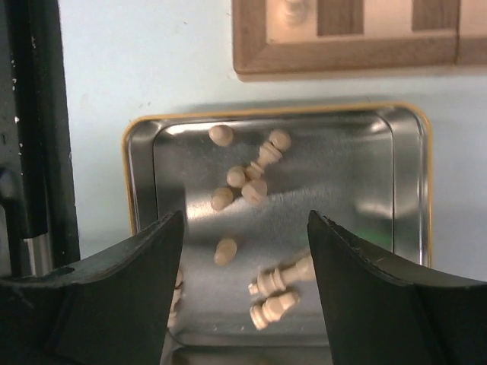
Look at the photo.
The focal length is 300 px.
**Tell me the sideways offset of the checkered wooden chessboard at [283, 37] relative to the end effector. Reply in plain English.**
The lateral offset of the checkered wooden chessboard at [283, 37] from the gripper fingertips is 2.5 cm to the right.

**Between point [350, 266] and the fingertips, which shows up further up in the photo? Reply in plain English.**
The fingertips are further up in the photo.

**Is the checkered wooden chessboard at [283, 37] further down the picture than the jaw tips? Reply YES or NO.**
NO.

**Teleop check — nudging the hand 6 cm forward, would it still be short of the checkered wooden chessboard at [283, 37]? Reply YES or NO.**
YES

